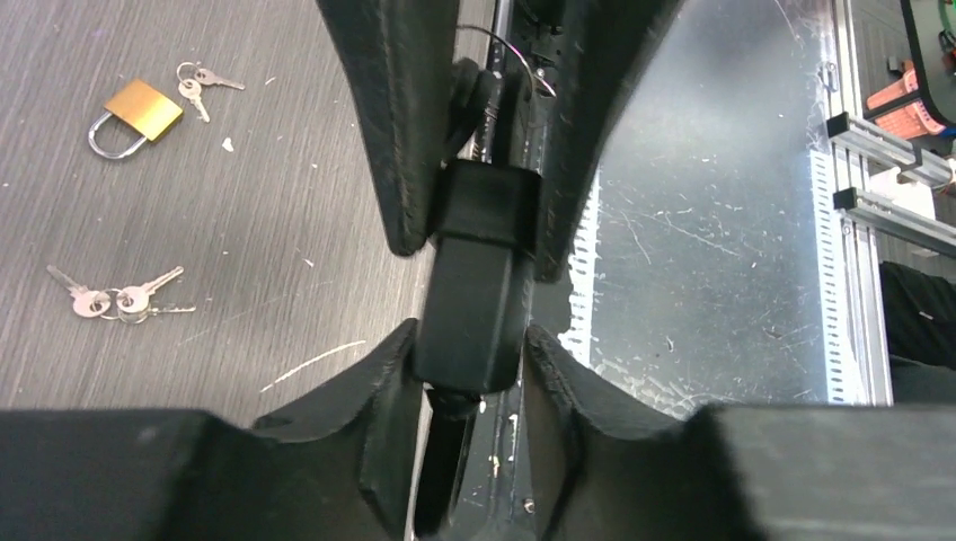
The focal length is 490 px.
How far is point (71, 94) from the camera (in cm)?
32.8
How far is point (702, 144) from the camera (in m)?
0.566
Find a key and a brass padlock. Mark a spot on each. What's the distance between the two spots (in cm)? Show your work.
Key: pixel (90, 301), depth: about 30.6 cm
Brass padlock: pixel (138, 106), depth: about 33.2 cm
Gap across the image: about 13.3 cm
Depth gap = 33.2 - 30.6 = 2.6 cm
Total distance = sqrt(gap across the image^2 + depth gap^2) = sqrt(13.3^2 + 2.6^2) = 13.6 cm
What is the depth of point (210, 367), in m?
0.328
